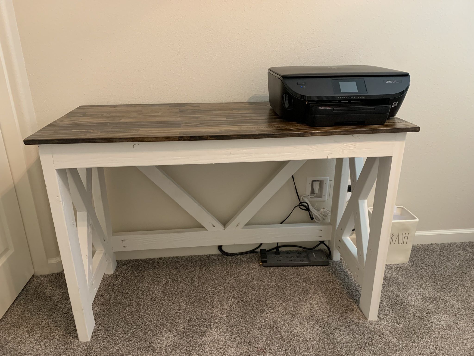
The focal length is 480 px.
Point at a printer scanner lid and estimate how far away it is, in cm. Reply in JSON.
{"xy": [335, 71], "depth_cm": 153.8}
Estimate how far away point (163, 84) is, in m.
1.85
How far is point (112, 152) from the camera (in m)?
1.44
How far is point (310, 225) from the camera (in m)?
2.07
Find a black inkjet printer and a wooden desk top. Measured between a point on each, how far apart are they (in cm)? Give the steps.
Black inkjet printer: pixel (336, 94), depth ≈ 147.7 cm
Wooden desk top: pixel (185, 125), depth ≈ 153.3 cm
Offset across the image ≈ 47.9 cm
Depth offset = 153.3 - 147.7 = 5.6 cm
Total distance = √(offset across the image² + depth offset²) = √(47.9² + 5.6²) = 48.2 cm
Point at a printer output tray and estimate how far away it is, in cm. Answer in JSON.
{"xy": [344, 114], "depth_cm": 149.5}
